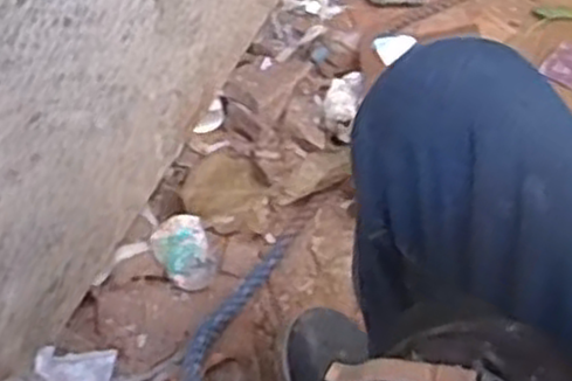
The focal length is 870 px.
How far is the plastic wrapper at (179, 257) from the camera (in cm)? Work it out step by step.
Opposite edges: (168, 218), (204, 288)
True size ~ 9.4 cm
Apparent size = sqrt((204 - 168)**2 + (288 - 218)**2) = 79 px
Depth = focal length * true size / apparent size = 870 * 9.4 / 79 = 103.5 cm
